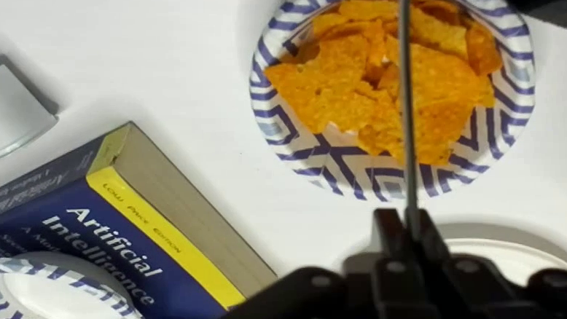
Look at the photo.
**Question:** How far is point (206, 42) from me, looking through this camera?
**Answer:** 31.8 centimetres

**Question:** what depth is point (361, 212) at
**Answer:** 39.2 centimetres

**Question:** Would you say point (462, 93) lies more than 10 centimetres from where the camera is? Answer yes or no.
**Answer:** yes

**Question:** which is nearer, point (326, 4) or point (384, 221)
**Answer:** point (384, 221)

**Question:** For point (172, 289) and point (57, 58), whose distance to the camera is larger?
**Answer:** point (172, 289)

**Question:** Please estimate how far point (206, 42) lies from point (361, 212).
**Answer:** 16.6 centimetres

